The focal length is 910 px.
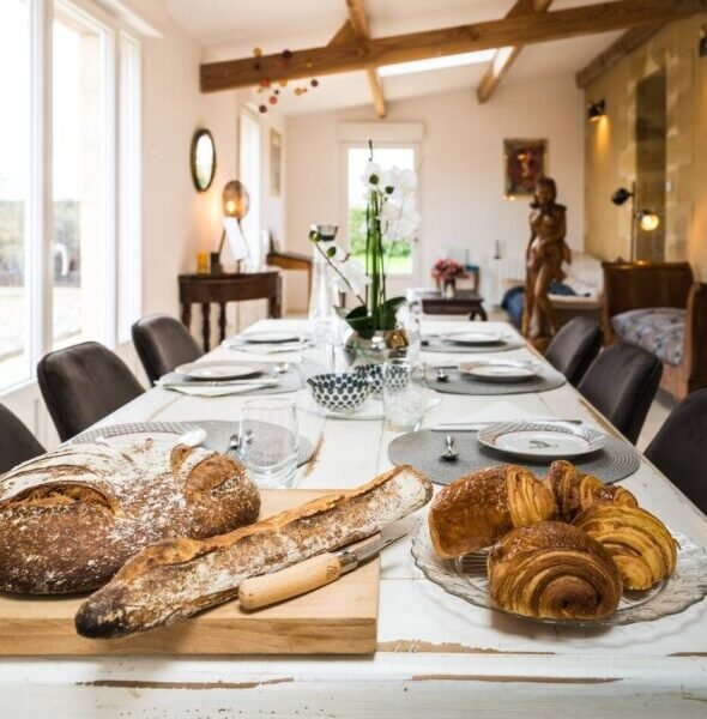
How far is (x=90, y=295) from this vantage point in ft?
15.9

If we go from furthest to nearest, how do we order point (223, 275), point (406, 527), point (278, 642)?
point (223, 275) → point (406, 527) → point (278, 642)

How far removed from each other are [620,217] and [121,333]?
608 centimetres

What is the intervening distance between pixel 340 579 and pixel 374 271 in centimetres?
132

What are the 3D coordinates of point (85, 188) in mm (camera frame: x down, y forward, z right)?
(-895, 4777, -1404)

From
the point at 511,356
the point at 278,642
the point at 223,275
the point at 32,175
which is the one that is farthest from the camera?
the point at 223,275

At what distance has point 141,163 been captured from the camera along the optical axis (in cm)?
536

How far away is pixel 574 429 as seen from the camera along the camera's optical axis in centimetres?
157

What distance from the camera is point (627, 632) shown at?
30.5 inches

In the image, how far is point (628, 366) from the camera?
6.90ft

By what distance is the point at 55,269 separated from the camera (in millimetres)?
4277

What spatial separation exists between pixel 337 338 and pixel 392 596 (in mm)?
1651

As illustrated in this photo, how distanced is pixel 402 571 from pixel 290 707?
0.80 feet

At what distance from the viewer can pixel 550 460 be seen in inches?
55.0

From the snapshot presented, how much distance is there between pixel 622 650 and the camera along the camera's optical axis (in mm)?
747

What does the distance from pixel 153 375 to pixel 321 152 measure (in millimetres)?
9113

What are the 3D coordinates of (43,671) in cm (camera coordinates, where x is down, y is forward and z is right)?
(25, 73, -25)

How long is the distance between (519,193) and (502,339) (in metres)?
8.54

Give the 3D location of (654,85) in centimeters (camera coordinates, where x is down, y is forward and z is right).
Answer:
(-252, 839, 277)

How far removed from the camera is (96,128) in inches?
192

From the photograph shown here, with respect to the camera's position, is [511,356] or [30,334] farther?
[30,334]

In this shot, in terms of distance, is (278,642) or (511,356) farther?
(511,356)

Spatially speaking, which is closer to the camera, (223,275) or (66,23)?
(66,23)
